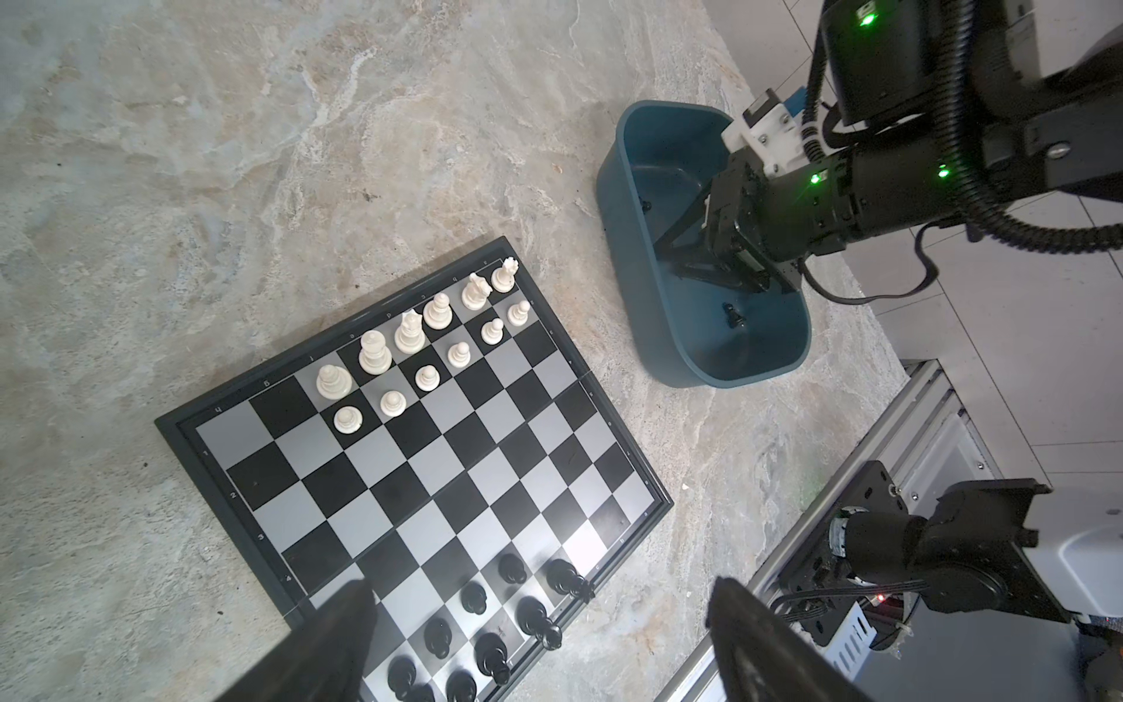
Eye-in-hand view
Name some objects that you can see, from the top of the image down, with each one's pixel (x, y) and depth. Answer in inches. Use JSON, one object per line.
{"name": "white chess piece", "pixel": [502, 279], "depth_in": 12.0}
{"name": "white chess piece", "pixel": [475, 293], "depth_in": 11.3}
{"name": "white chess piece", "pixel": [437, 313], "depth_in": 11.0}
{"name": "white chess piece", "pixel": [492, 331], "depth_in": 11.5}
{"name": "blue plastic bin", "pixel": [686, 332], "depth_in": 15.5}
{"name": "white chess piece", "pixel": [409, 337], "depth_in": 10.6}
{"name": "white chess piece", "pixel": [458, 355], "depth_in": 11.0}
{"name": "white chess piece", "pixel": [375, 358], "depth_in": 10.2}
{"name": "white chess piece", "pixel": [427, 378], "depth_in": 10.7}
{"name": "white chess piece", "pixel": [333, 382], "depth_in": 9.8}
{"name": "white chess piece", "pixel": [392, 403], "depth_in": 10.2}
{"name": "white chess piece", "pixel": [347, 420], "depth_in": 9.8}
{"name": "chessboard", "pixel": [433, 450], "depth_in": 10.5}
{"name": "black chess piece", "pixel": [511, 568], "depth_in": 10.5}
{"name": "black chess piece", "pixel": [562, 577], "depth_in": 10.9}
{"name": "black chess piece", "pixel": [473, 595], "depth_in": 10.1}
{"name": "black chess piece", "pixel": [533, 618], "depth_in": 10.4}
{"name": "black chess piece", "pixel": [491, 654], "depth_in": 9.7}

